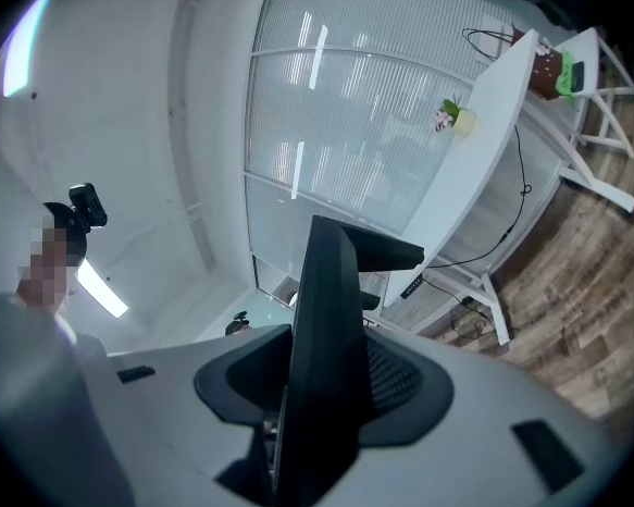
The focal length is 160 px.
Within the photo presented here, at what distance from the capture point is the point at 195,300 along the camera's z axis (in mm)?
2488

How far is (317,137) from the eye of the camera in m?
0.994

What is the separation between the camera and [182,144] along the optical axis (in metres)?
1.521

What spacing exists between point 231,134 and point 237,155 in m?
0.215

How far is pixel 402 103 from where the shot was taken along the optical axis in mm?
657

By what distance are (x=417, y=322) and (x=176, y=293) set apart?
3.663 meters

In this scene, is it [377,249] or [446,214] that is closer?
[377,249]

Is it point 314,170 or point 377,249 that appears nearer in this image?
point 377,249

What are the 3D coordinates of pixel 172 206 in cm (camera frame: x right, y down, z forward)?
(-191.8, -61.1, 171.2)

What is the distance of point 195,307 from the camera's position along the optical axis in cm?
243.5

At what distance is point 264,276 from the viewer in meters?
2.503

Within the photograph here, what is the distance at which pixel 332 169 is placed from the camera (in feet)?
3.528

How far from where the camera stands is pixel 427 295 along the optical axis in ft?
4.380

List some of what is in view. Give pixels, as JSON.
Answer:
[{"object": "telephone", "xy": [326, 343]}]

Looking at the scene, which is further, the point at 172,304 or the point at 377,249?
the point at 172,304

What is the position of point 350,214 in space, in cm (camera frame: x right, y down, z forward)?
(25.1, -28.7, 118.9)

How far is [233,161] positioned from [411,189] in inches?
63.47

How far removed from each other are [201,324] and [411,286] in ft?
10.069
